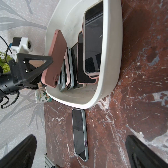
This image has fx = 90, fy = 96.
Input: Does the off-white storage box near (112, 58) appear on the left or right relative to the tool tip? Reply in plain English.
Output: Relative to the gripper, the off-white storage box near (112, 58) is on the right.
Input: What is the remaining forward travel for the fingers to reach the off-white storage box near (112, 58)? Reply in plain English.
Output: Along the gripper's pointing direction, the off-white storage box near (112, 58) lies ahead of the fingertips by 96mm.
